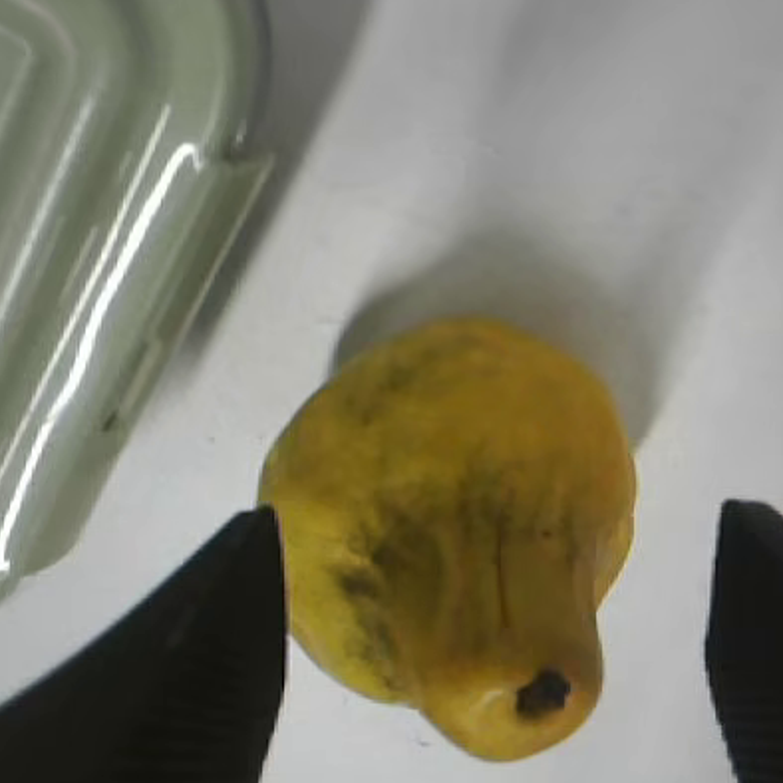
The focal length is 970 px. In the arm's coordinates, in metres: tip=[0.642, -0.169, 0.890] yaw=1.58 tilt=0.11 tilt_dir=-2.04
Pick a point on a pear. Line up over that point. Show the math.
Pear: pixel (454, 525)
Where the gripper would land: (515, 437)
Offset right in the image: about -0.008 m
Offset up in the image: about -0.008 m
Image right, in the arm's axes = (cos(yaw), sin(yaw)) = (cos(1.58), sin(1.58)) = (-0.009, 1.000)
Image up, in the arm's axes = (-sin(yaw), cos(yaw)) = (-1.000, -0.009)
Move = offset right * image right + offset up * image up = -0.008 * (-0.009, 1.000) + (-0.008) * (-1.000, -0.009) = (0.008, -0.008) m
Target = tip + move = (0.642, -0.169) + (0.008, -0.008) = (0.650, -0.177) m
Distance to move = sqrt(0.008^2 + (-0.008)^2) = 0.011 m
Already lined up (within 0.02 m)? 0.011 < 0.02, so yes
